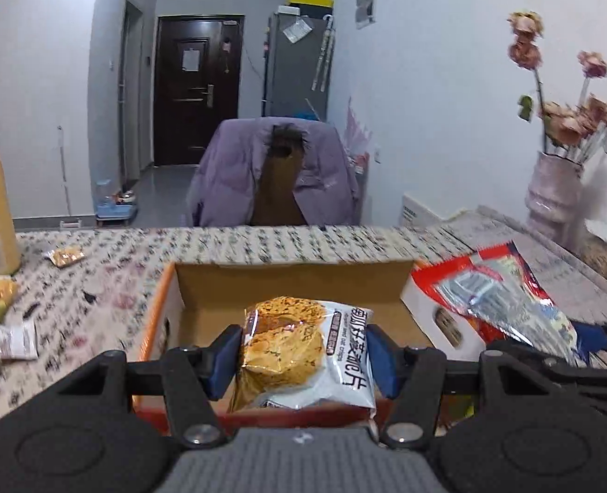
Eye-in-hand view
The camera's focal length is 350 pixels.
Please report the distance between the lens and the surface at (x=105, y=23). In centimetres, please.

about 209.3 centimetres

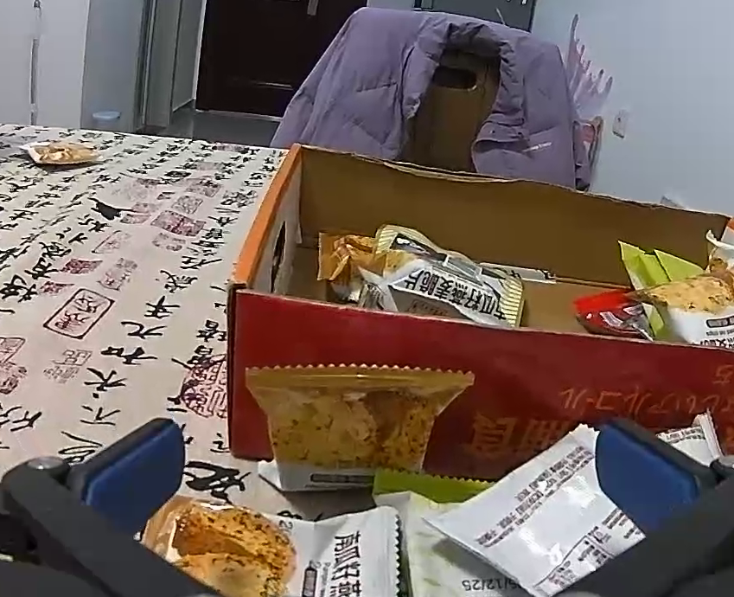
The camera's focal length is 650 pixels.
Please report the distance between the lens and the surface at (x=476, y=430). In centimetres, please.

about 22.8 centimetres

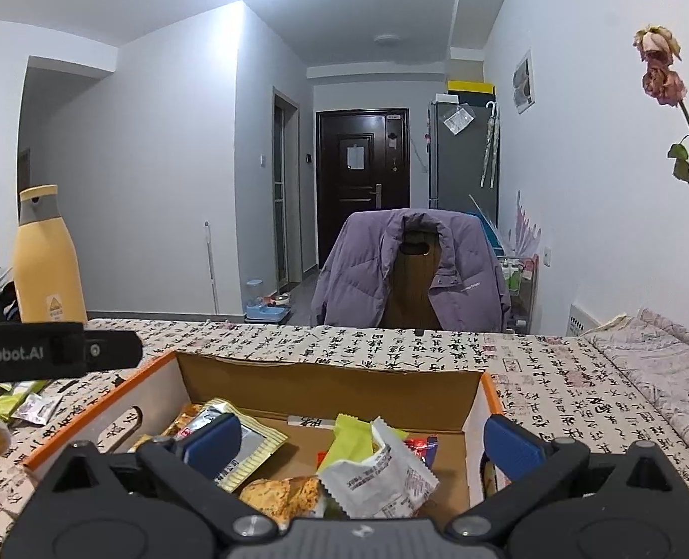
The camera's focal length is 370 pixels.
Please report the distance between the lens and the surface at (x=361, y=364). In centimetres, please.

about 49.7 centimetres

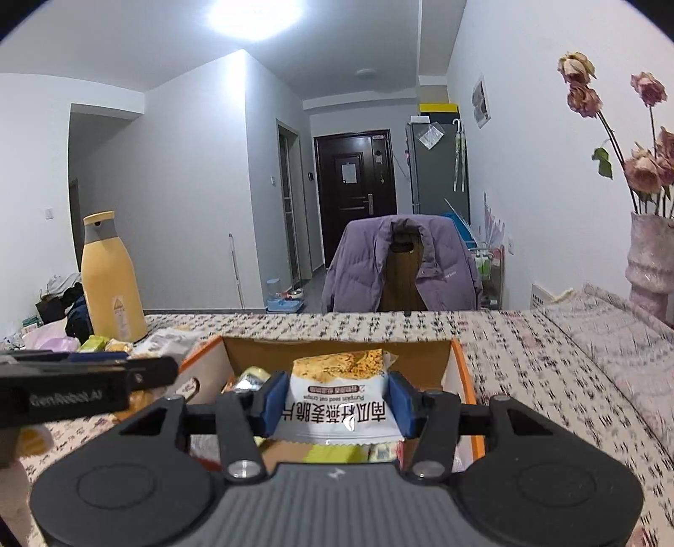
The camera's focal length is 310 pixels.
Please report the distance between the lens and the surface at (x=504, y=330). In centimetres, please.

about 52.2 centimetres

